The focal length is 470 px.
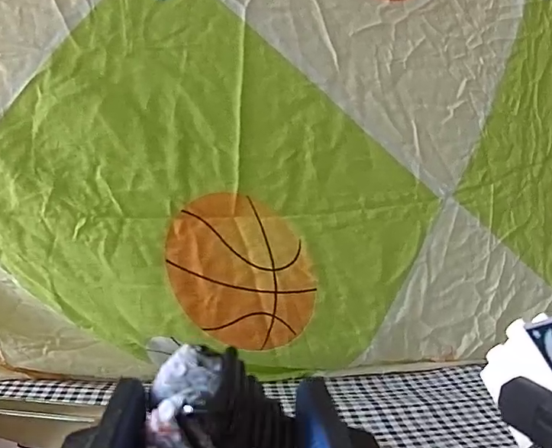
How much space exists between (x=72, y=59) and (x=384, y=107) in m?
0.327

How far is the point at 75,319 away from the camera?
0.436 m

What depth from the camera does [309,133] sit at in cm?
47.0

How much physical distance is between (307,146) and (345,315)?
18.0 centimetres

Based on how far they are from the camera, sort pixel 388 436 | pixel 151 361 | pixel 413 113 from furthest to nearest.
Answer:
pixel 413 113
pixel 151 361
pixel 388 436

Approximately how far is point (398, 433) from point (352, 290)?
161 millimetres

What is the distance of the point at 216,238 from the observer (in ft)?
1.475

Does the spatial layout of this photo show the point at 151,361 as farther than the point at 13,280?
Yes

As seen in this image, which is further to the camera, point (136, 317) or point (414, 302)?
point (414, 302)

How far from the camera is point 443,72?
0.512m

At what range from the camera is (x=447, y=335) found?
52.3 centimetres

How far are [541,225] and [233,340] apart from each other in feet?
1.402

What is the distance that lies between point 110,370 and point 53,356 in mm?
65

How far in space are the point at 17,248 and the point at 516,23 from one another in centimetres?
67.8

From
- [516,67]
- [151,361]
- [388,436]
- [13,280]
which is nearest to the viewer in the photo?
[388,436]

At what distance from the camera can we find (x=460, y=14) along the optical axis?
0.521 meters

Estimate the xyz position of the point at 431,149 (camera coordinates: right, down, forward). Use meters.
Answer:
(0.178, -0.086, 0.507)

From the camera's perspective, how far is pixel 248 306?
458mm

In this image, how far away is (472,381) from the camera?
0.488 meters

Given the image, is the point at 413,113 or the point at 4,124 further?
the point at 413,113

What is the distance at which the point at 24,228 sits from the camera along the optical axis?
1.337 feet

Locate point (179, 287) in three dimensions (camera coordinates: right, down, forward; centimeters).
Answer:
(-9.3, 6.1, 44.1)

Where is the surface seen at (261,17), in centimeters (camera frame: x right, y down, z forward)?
(-1.0, -21.7, 45.6)
